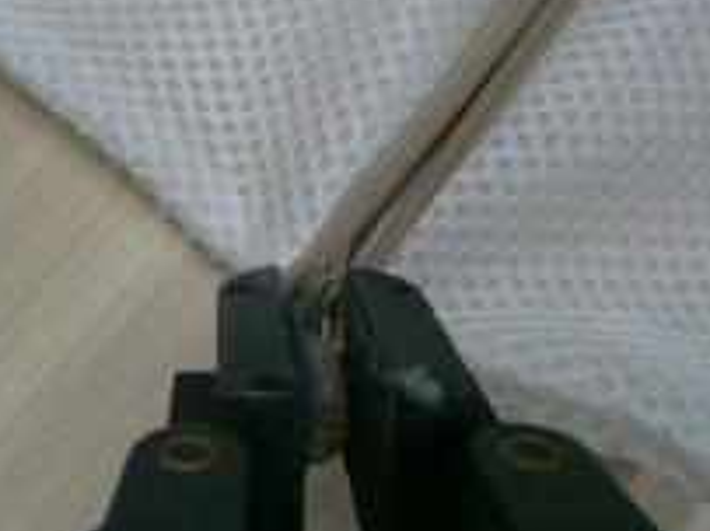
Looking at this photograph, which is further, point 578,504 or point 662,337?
point 662,337

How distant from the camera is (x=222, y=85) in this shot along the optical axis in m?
0.132

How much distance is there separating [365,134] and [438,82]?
1.8cm

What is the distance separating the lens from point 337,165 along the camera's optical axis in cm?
12.2

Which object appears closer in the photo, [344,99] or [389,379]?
[389,379]

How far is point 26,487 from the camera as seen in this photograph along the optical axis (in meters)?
0.116

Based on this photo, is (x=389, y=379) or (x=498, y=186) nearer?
(x=389, y=379)

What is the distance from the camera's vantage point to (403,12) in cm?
13.5

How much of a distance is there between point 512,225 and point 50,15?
8.9cm

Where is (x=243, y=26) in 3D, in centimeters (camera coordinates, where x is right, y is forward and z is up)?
(-2.1, 13.9, 4.4)

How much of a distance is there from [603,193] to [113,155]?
8.2 cm

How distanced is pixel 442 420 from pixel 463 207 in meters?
0.053

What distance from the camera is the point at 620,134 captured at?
13.6 cm

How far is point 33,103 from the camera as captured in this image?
12.7cm

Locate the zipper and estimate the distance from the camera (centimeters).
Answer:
[491, 54], 13.9 centimeters

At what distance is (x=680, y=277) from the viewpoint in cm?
13.1

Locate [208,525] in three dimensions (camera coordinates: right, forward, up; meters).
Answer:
(-0.012, 0.061, -0.021)

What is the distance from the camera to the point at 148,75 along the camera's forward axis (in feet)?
0.426
